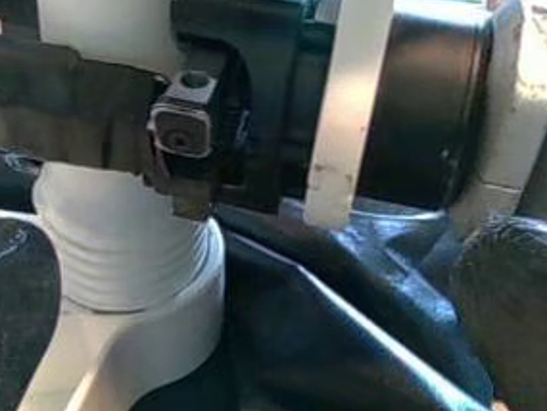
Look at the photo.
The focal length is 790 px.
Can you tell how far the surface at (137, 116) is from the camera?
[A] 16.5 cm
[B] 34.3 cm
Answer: [A]
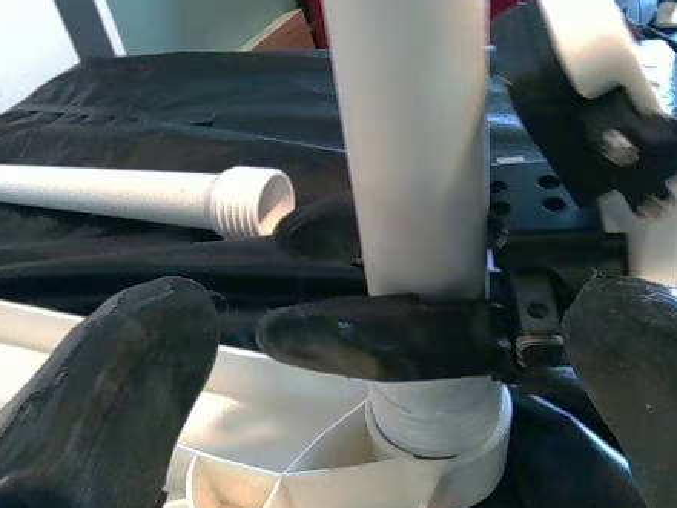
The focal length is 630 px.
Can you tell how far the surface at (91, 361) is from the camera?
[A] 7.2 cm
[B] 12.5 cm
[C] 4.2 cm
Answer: [A]
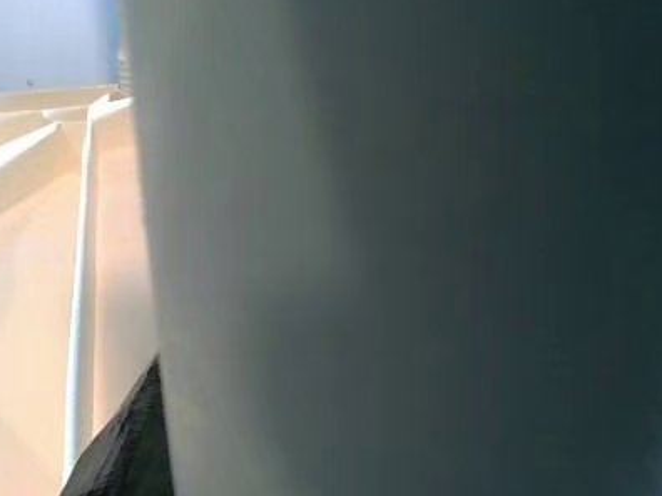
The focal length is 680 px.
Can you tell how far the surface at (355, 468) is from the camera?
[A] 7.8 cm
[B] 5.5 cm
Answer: [B]
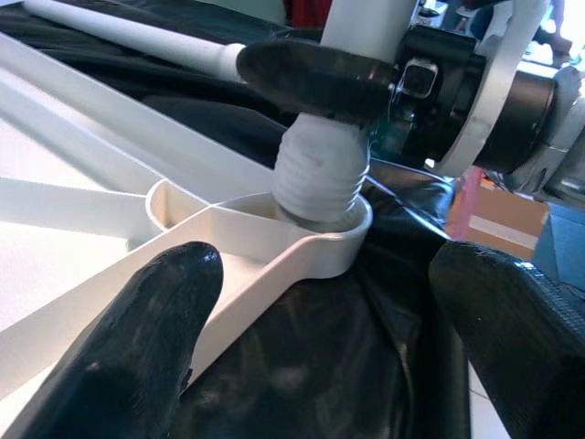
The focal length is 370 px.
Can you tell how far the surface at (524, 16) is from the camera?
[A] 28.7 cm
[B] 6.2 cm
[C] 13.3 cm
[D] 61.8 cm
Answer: [C]
